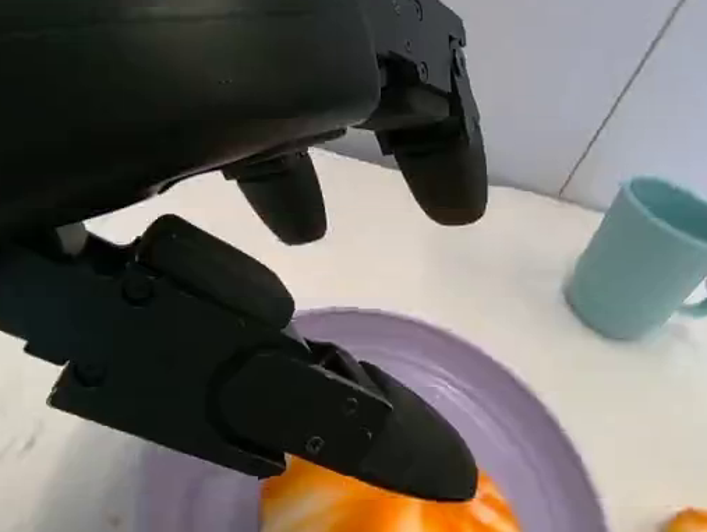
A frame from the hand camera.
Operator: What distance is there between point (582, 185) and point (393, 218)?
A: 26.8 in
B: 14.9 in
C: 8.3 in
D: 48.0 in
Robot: C: 8.3 in
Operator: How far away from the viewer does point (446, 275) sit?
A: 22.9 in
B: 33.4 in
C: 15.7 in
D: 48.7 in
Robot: C: 15.7 in
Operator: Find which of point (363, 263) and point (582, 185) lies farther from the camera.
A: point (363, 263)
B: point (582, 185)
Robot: B: point (582, 185)
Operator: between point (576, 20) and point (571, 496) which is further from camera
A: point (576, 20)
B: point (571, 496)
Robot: A: point (576, 20)
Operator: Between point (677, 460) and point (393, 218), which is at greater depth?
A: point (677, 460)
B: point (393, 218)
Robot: B: point (393, 218)
